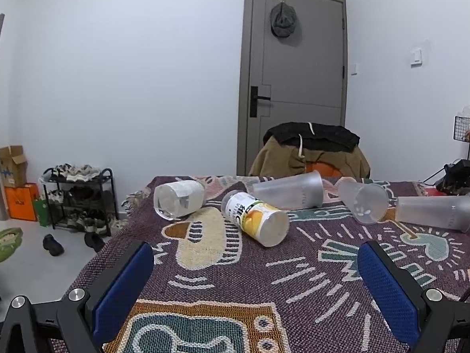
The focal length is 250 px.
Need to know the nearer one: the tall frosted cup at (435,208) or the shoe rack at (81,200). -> tall frosted cup
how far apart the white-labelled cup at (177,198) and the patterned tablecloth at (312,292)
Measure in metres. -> 0.283
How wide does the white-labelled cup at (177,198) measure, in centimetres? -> 7.0
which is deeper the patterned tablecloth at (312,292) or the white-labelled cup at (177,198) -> white-labelled cup
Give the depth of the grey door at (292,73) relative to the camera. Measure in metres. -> 1.792
